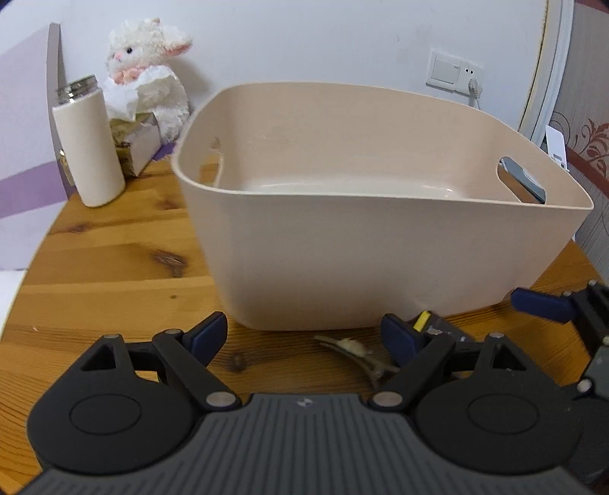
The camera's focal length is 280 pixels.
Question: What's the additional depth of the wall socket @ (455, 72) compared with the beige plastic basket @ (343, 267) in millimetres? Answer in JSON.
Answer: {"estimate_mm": 386}

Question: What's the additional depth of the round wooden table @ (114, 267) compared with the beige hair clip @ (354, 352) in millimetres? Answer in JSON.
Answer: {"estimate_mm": 54}

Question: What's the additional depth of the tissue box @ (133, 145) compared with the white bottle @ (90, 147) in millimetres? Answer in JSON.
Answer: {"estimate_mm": 77}

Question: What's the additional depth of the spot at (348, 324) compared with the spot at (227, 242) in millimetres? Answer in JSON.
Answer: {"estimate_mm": 62}

